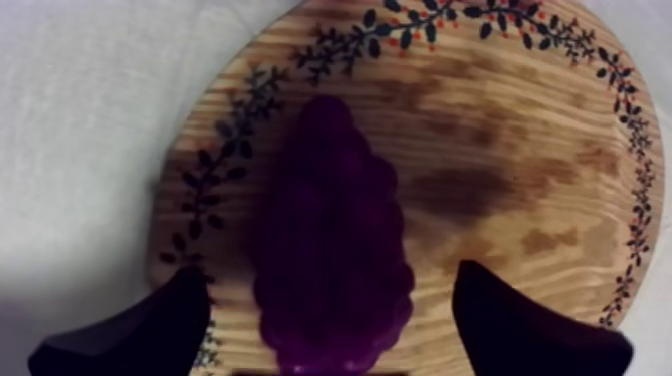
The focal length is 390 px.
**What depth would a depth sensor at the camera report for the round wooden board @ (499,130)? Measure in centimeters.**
16 centimeters.

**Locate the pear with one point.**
Not in view.

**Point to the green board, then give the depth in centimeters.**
No green board visible.

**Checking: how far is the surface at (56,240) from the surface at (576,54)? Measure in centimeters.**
27 centimeters.

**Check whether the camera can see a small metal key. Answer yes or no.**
No.

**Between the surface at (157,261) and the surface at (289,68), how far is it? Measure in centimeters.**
10 centimeters.

